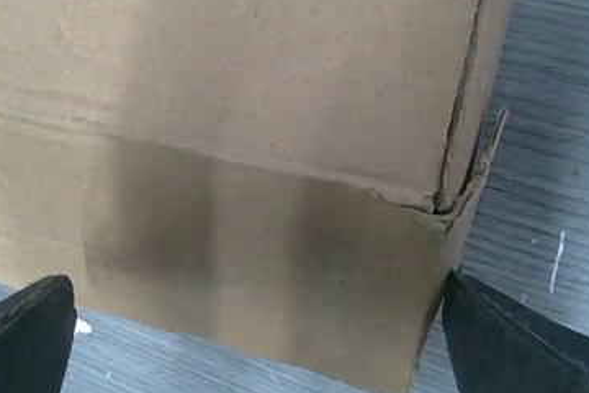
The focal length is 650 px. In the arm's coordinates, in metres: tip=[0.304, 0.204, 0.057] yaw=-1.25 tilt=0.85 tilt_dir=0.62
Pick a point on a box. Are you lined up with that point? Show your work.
Box: pixel (166, 58)
Where the gripper would land, going straight down: (251, 285)
Offset right in the picture ≈ -0.014 m
Offset up in the picture ≈ 0.051 m
Picture right, in the arm's axes = (cos(yaw), sin(yaw)) = (cos(-1.25), sin(-1.25)) = (0.315, -0.949)
Picture up, in the arm's axes = (-sin(yaw), cos(yaw)) = (0.949, 0.315)
Move = offset right * picture right + offset up * picture up = -0.014 * (0.315, -0.949) + 0.051 * (0.949, 0.315) = (0.044, 0.029) m
Goal = tip + move = (0.304, 0.204) + (0.044, 0.029) = (0.348, 0.233) m
Distance to move = sqrt(0.044^2 + 0.029^2) = 0.053 m
Lined up (within 0.02 m)? 0.053 >= 0.02, so no
